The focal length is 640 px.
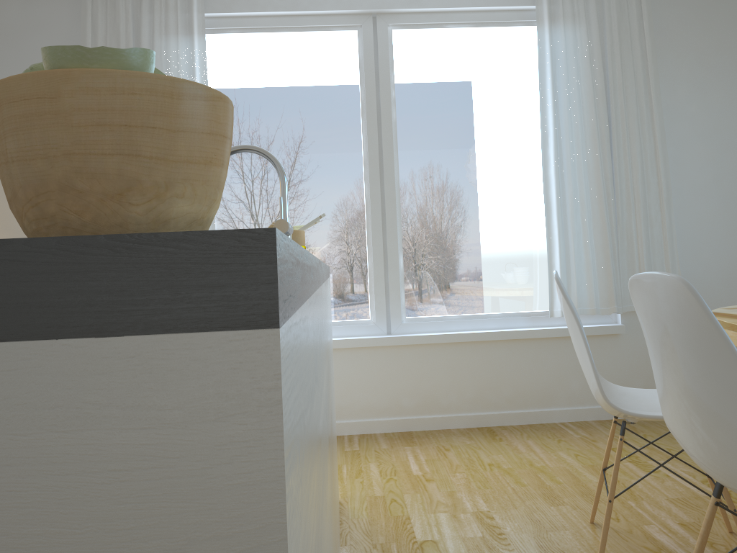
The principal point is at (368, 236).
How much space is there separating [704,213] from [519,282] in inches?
46.3

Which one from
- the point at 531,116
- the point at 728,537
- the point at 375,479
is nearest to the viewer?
the point at 728,537

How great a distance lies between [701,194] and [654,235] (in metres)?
0.42

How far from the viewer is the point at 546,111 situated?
3.75 metres

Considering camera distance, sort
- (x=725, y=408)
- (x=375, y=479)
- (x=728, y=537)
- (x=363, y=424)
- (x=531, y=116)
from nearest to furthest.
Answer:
(x=725, y=408)
(x=728, y=537)
(x=375, y=479)
(x=363, y=424)
(x=531, y=116)

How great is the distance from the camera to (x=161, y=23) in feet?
11.9

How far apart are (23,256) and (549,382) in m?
3.75

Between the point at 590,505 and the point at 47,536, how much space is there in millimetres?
2553

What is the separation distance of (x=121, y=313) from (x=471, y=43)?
3.90m

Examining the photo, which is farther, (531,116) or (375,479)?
(531,116)

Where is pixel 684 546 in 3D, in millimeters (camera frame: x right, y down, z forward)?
(1013, 995, 2045)

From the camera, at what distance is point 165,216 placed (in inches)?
20.3

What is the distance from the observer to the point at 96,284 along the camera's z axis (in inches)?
9.8

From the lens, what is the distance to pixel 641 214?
368 cm

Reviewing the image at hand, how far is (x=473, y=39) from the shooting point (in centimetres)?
388

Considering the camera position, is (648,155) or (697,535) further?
(648,155)

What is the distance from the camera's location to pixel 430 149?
383 cm

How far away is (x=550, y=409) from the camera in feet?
12.1

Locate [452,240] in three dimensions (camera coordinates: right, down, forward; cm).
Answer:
(50, 2, 381)

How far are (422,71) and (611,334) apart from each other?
6.31ft

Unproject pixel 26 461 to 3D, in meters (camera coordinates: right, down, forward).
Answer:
(-0.13, 0.09, 0.24)

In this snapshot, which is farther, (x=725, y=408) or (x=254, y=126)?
(x=254, y=126)

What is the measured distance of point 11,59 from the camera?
3.64 meters
